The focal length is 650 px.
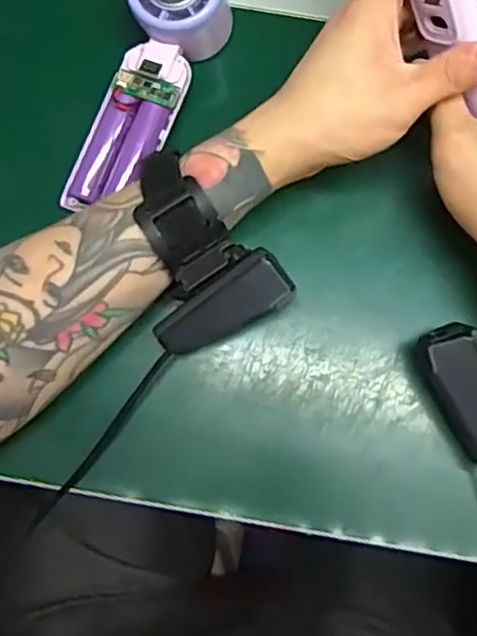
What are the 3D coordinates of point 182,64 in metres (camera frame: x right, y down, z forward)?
(-0.034, -0.151, 0.368)

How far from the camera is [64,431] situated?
367 mm

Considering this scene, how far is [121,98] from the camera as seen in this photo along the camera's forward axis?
366 millimetres

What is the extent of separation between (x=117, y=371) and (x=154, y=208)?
93mm

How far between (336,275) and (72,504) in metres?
0.294

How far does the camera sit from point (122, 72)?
36.6 cm

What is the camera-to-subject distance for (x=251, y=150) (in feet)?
1.031

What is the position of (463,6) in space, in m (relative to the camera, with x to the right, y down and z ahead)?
(0.111, -0.152, 0.285)

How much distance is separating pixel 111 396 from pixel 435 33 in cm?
25.6

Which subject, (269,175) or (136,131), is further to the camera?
(136,131)

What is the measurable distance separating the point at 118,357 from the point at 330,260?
0.128 m

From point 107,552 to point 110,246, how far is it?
0.310 meters

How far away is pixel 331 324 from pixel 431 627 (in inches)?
11.04

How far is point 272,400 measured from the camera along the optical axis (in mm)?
369

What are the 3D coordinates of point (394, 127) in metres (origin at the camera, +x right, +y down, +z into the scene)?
(0.079, -0.096, 0.307)

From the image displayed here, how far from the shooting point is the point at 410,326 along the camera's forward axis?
1.211 feet

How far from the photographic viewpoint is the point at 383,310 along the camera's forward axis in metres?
0.373

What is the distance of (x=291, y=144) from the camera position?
31.1cm

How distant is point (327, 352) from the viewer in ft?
1.218
